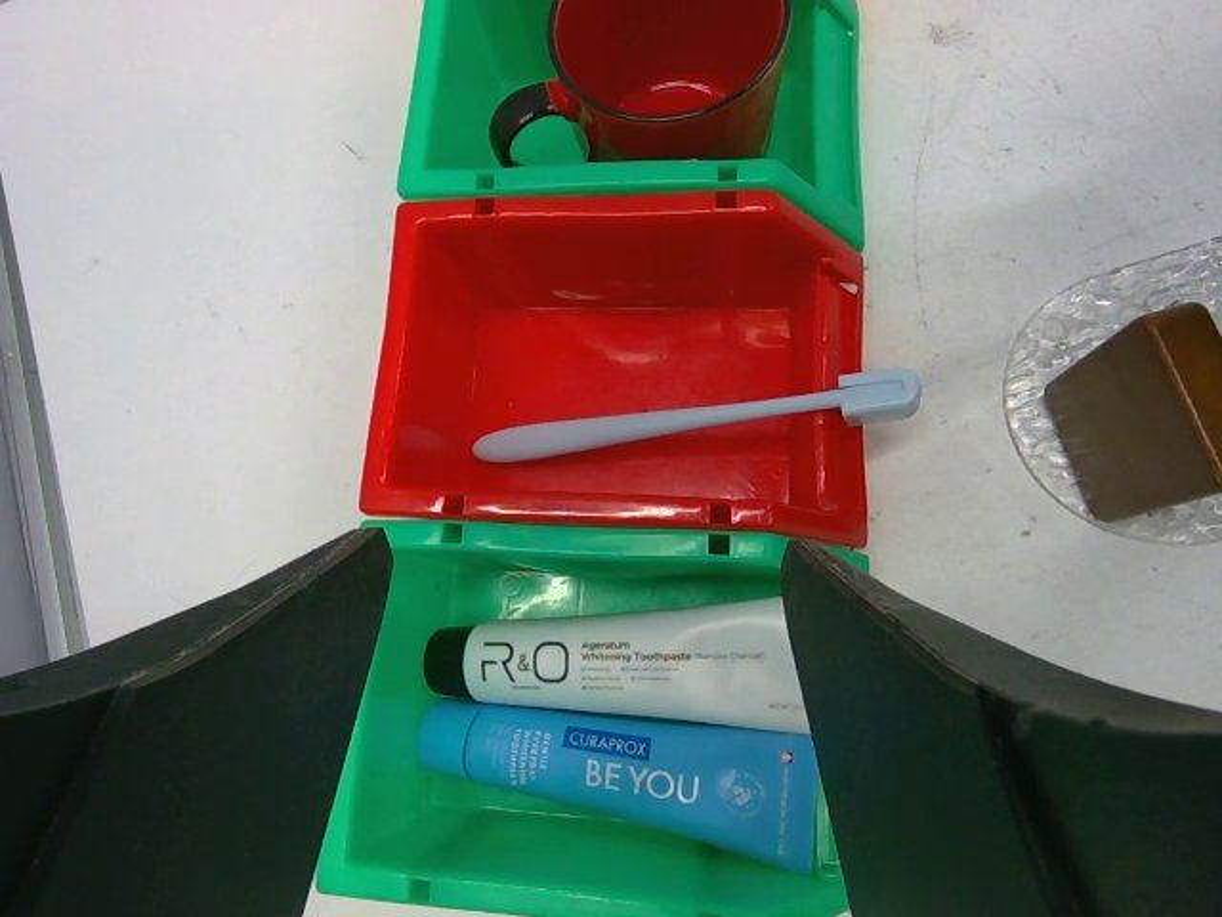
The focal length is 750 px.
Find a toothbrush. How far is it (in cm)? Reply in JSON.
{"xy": [669, 419], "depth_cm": 29.9}
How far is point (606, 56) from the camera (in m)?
0.317
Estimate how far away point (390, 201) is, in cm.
37.6
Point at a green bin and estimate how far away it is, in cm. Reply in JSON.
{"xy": [392, 824], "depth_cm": 26.8}
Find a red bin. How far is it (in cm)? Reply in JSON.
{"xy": [430, 383], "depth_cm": 29.3}
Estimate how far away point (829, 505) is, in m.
0.274
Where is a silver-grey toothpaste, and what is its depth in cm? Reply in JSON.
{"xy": [631, 665], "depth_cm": 27.0}
